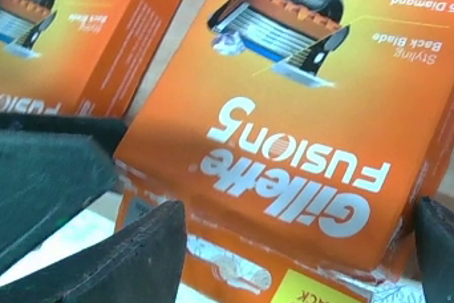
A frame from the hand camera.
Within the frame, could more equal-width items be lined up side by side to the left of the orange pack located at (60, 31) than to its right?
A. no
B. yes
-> A.
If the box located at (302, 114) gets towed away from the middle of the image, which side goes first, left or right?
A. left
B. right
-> B.
